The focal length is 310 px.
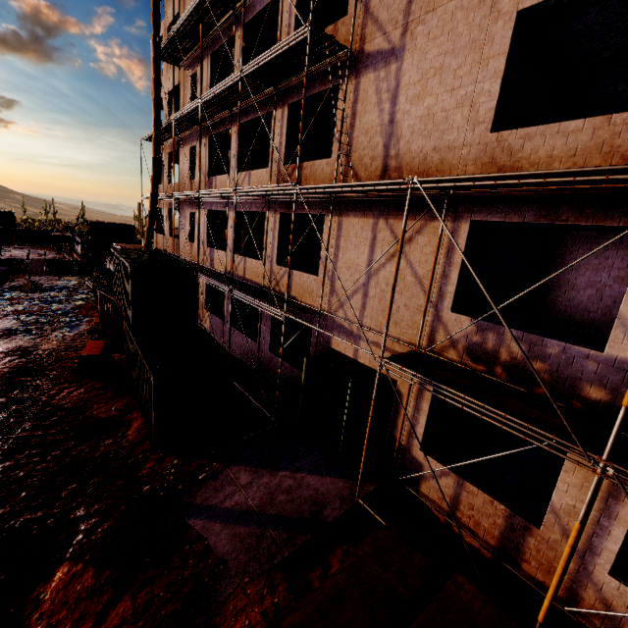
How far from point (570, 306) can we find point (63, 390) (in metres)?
20.4

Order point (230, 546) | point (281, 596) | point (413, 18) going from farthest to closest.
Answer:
point (413, 18) → point (230, 546) → point (281, 596)

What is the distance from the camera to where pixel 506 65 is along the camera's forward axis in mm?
6508

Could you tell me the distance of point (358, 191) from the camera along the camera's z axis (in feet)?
29.3

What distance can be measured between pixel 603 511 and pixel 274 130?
48.1ft

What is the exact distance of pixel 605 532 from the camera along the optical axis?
5809 mm

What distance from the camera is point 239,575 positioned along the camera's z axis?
21.4 feet

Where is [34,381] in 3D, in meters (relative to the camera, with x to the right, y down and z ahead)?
(-11.47, 2.76, 12.90)

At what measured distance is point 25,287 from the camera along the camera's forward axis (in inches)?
1025

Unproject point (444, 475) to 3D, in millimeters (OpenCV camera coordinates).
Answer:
(3429, 4225, 8219)

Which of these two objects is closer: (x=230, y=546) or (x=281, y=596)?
(x=281, y=596)

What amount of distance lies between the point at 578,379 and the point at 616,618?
174 inches

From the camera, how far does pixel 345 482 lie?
8922mm

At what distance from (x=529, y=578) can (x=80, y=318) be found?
25.1m

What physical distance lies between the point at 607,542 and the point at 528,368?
3304 millimetres

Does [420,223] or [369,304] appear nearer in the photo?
[420,223]

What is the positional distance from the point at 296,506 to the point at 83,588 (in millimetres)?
4488

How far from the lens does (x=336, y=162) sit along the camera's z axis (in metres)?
10.0

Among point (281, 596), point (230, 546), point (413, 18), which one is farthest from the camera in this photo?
point (413, 18)

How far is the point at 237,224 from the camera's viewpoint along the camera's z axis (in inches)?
640

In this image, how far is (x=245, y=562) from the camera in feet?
22.2

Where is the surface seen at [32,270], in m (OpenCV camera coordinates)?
(-29.85, -4.64, 33.34)

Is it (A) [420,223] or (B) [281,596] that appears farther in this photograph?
(A) [420,223]
